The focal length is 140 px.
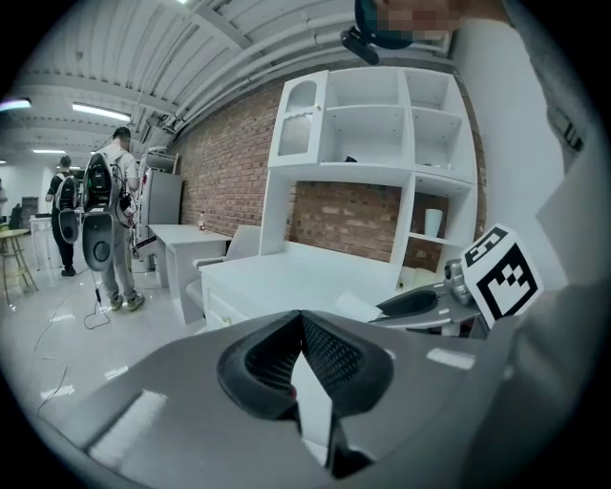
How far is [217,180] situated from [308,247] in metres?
1.394

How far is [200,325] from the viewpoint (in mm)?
1003

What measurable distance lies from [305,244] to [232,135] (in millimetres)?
1534

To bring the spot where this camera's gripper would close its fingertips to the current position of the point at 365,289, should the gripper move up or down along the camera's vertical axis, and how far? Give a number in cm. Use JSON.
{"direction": "down", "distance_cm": 14.1}

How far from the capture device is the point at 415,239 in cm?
71.7

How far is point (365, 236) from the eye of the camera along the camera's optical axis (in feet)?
2.783

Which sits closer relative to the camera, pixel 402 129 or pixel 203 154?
pixel 402 129

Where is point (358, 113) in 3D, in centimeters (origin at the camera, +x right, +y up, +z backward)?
(28.3, 64.4, -55.0)

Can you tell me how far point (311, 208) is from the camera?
990 mm

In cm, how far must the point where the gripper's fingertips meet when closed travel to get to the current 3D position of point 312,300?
34.4

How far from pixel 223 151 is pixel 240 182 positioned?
0.575m

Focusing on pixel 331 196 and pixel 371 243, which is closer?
pixel 371 243

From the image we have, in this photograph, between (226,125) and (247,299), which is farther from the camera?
(226,125)

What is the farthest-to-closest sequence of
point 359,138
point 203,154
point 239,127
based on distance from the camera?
point 203,154 → point 239,127 → point 359,138

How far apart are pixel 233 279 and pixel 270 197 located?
516mm

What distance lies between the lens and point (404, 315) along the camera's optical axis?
0.452 feet

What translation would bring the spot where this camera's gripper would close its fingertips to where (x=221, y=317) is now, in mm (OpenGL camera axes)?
(-310, -234, -357)

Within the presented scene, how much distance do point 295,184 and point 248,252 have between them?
2.203 feet

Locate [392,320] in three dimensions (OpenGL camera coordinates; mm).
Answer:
(103, -90, -136)

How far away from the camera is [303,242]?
3.415ft

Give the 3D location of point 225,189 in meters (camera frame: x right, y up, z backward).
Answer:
(-0.821, 0.563, -1.400)

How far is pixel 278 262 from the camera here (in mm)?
763

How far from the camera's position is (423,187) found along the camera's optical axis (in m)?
0.538

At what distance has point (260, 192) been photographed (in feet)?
3.900

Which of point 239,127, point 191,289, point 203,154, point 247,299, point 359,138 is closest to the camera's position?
point 247,299

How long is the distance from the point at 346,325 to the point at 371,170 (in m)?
0.671

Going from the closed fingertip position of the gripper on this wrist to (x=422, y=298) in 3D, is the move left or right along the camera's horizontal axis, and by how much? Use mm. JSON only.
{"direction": "right", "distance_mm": 158}
